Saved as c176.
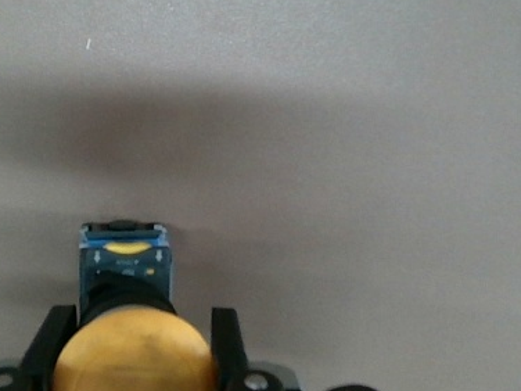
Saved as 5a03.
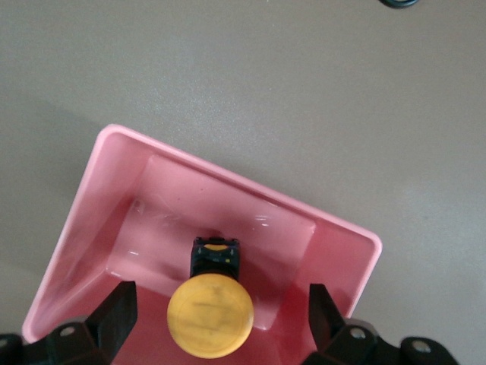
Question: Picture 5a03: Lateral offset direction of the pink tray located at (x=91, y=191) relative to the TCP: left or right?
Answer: left

